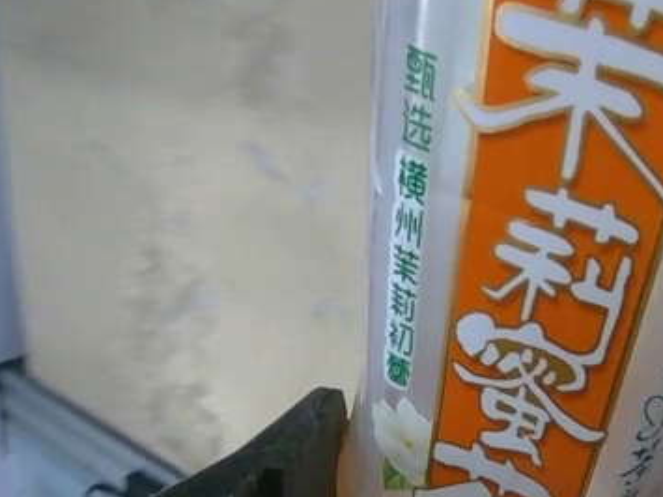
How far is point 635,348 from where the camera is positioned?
0.081 meters

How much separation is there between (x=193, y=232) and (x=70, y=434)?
27.8 cm

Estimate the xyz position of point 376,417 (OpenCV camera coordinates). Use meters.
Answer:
(0.006, 0.022, 0.106)

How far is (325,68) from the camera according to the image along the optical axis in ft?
1.471

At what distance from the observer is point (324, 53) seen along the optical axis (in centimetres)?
44.6

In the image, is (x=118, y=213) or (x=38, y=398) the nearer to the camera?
(x=118, y=213)

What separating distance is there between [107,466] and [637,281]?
0.690 metres

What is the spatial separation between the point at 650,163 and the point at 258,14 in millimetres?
426

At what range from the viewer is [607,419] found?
87 millimetres

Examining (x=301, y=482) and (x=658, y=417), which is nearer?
(x=658, y=417)

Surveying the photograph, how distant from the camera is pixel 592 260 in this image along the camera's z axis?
0.077 meters

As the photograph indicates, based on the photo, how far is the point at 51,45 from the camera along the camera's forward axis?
2.044 feet

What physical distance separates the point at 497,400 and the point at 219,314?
0.482m

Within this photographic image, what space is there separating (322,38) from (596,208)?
386 mm

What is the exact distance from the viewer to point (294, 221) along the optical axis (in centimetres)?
49.1

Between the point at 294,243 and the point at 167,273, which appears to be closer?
the point at 294,243

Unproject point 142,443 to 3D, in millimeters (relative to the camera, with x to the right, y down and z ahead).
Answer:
(-145, 155, 675)

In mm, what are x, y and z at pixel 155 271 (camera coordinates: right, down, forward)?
(-118, 18, 603)

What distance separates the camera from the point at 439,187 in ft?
0.270

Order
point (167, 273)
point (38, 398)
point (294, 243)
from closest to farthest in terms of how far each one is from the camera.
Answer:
point (294, 243) → point (167, 273) → point (38, 398)

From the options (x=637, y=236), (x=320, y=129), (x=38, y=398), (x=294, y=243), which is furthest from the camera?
(x=38, y=398)

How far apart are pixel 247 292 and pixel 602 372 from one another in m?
0.461

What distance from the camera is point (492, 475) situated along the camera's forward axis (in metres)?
0.097
